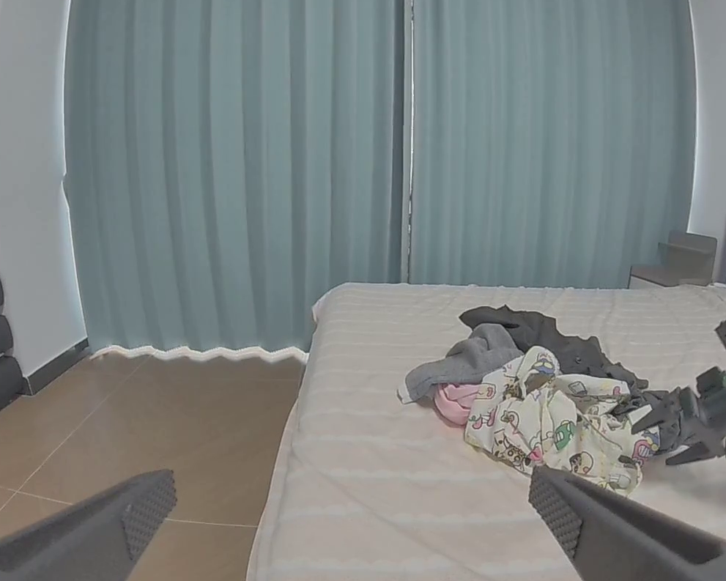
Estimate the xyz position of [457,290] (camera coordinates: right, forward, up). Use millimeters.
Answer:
(362, 1427, 0)

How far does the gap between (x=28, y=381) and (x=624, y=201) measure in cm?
297.1

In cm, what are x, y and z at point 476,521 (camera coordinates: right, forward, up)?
(13.3, 38.9, -26.8)

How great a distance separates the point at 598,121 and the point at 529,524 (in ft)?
6.334

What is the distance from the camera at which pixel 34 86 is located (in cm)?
118.4

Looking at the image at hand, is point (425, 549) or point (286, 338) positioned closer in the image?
point (425, 549)

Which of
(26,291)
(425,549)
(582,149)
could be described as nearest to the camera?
(425,549)

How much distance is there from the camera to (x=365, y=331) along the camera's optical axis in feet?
3.337

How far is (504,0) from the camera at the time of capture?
143.5cm

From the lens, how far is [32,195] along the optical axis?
4.191 feet

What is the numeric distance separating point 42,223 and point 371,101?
1571mm

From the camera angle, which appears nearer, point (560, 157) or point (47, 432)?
point (47, 432)

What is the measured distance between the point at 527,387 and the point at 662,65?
7.219 feet

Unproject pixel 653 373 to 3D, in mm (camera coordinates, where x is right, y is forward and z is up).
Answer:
(676, 739, -191)

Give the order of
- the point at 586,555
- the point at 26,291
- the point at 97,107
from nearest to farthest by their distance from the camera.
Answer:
the point at 586,555 < the point at 26,291 < the point at 97,107

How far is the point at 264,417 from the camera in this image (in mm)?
1334

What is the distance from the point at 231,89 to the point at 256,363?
1280 millimetres

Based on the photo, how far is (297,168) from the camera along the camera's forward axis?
161.2 centimetres

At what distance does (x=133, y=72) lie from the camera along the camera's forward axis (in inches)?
55.55

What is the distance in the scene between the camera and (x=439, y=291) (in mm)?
1425

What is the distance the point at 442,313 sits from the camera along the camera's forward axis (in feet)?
3.813

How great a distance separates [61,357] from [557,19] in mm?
2895

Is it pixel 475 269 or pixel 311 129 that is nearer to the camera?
pixel 311 129
